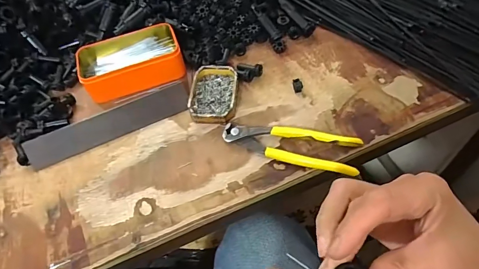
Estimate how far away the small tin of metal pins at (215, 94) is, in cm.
46.0
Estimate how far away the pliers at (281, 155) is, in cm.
41.0
